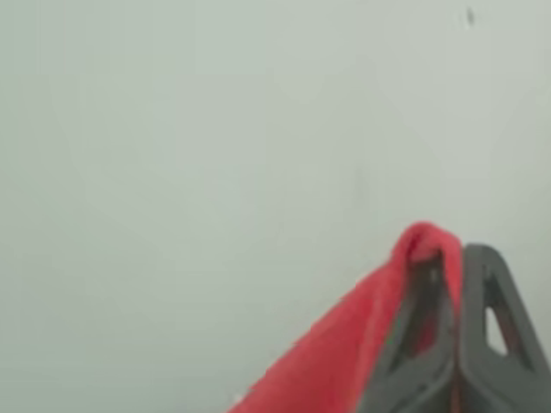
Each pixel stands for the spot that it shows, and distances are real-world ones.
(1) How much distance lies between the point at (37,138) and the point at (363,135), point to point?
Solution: about 202 millimeters
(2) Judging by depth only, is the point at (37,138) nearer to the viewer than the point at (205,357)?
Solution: yes
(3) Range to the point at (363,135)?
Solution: about 449 millimeters
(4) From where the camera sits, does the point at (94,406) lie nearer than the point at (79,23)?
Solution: no
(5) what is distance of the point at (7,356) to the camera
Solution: about 560 millimeters
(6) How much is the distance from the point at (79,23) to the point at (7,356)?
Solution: about 269 millimeters
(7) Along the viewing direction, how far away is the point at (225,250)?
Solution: about 501 millimeters
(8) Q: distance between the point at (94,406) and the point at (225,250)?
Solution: about 191 millimeters
